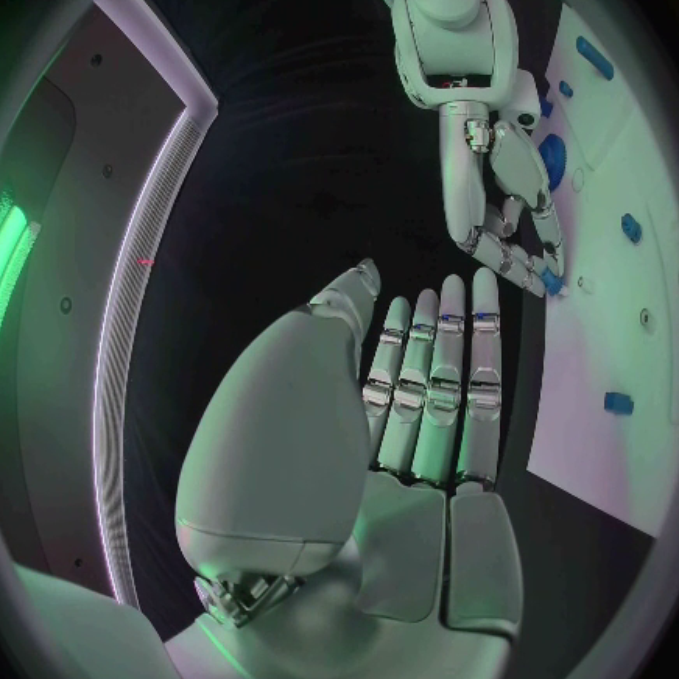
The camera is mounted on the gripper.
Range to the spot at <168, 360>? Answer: About 28.4 inches.
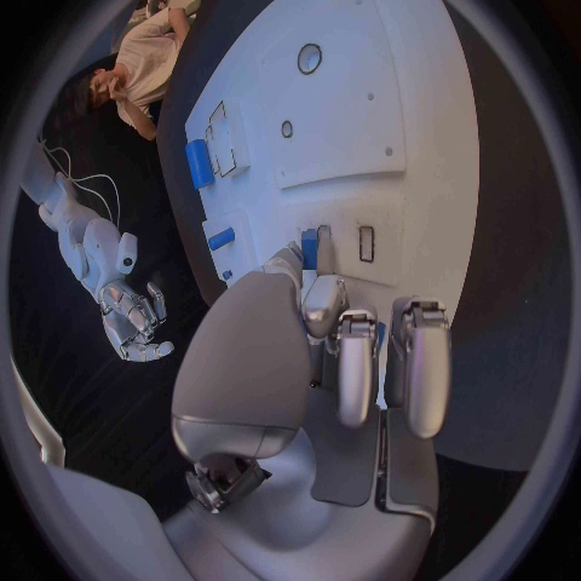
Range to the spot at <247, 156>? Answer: About 6.0 inches.
